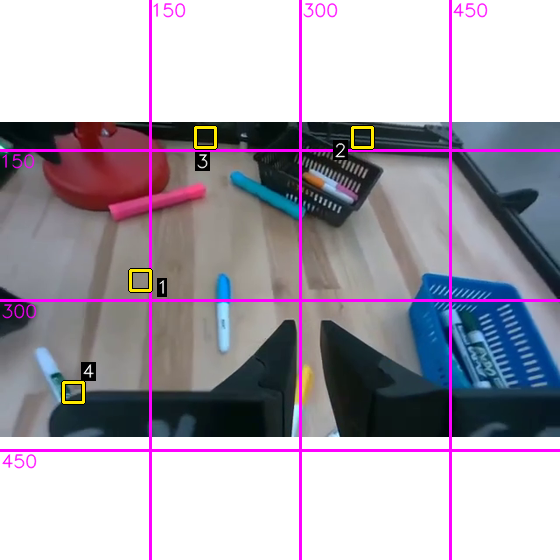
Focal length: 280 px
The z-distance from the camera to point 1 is 306 mm.
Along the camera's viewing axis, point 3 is 454 mm out.
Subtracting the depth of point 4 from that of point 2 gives 282 mm.
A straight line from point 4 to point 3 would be 394 mm long.
